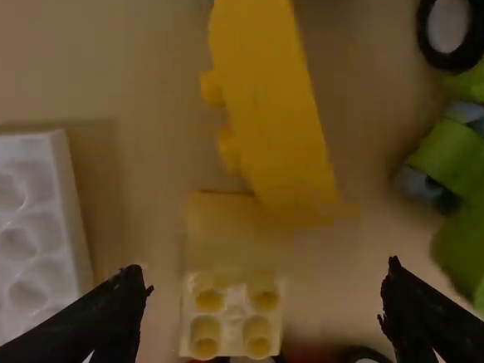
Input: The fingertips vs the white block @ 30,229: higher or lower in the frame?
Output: lower
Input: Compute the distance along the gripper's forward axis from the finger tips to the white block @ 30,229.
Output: 11mm
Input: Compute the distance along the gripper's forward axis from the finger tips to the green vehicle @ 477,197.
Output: 13mm
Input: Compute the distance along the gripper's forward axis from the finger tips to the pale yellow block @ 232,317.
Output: 6mm
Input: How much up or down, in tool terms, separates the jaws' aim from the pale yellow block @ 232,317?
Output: 21mm down
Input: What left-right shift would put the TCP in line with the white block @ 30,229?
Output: 72mm left
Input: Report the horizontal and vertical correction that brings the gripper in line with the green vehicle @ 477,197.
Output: 65mm right, 22mm up
